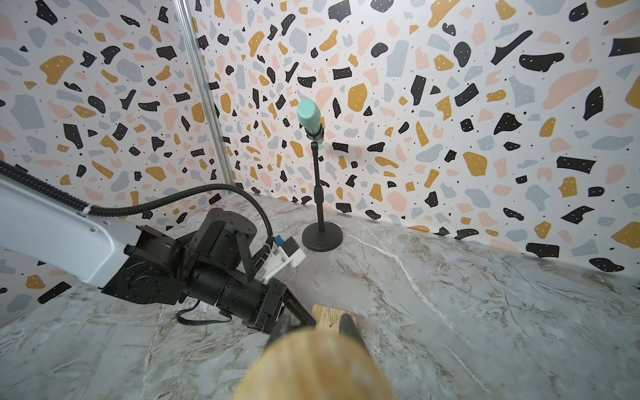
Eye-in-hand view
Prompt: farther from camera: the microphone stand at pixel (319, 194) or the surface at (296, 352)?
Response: The microphone stand at pixel (319, 194) lies farther out.

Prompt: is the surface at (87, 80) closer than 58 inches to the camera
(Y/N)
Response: Y

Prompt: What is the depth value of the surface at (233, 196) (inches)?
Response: About 36 inches.

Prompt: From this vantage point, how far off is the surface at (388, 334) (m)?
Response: Its depth is about 0.39 meters.

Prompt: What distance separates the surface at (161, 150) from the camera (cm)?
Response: I'd estimate 76 centimeters.

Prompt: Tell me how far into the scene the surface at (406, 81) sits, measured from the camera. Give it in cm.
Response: 53 centimeters, roughly.

